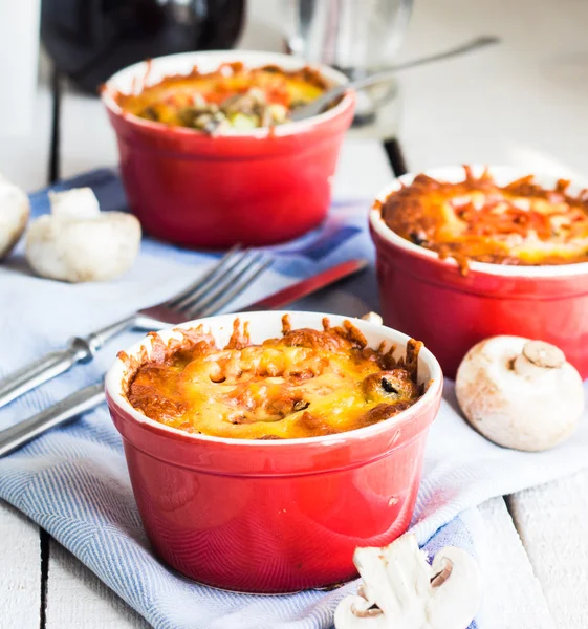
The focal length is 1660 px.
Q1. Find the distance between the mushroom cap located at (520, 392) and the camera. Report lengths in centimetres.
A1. Looks like 57.6 cm.

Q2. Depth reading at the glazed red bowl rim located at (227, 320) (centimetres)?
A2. Somewhere near 55.3 cm.

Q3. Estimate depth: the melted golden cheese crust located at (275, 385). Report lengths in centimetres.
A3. Somewhere near 52.2 cm.

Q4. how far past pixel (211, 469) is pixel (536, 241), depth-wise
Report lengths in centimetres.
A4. 14.2 cm behind.

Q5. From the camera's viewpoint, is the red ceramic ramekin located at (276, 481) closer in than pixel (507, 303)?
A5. yes

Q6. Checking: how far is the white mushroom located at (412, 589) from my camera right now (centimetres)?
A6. I'd say 46.4 cm.

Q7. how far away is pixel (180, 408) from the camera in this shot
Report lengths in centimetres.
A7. It's about 50.8 cm away.

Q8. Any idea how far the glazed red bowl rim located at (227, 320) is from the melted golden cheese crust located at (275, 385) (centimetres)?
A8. About 4.1 cm, straight-line.

